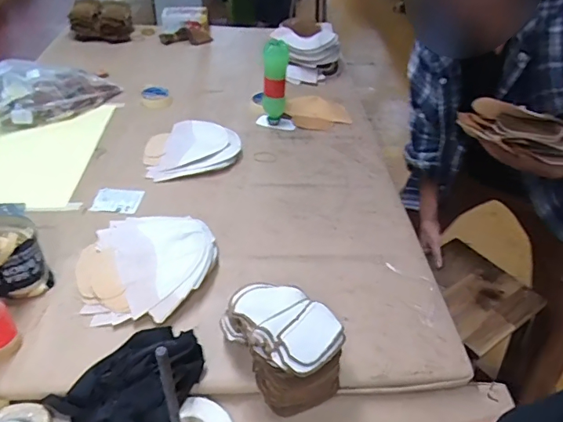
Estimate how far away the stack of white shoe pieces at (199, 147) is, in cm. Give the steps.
Edges: (147, 168), (241, 148)
Real size ≈ 21.9 cm
Size in the image = √((241 - 147)² + (168 - 148)²) = 96 px
Focal length ≈ 460 px
Depth = focal length · real size / size in the image = 460 · 21.9 / 96 = 104.9 cm
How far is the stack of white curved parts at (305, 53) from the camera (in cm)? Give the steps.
Edges: (270, 37), (338, 38)
Real size ≈ 20.4 cm
Size in the image = √((338 - 270)² + (38 - 37)²) = 68 px
Depth = focal length · real size / size in the image = 460 · 20.4 / 68 = 138.0 cm
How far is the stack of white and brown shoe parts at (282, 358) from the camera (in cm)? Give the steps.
Edges: (252, 284), (325, 401)
Real size ≈ 19.0 cm
Size in the image = √((325 - 252)² + (401 - 284)²) = 138 px
Depth = focal length · real size / size in the image = 460 · 19.0 / 138 = 63.3 cm
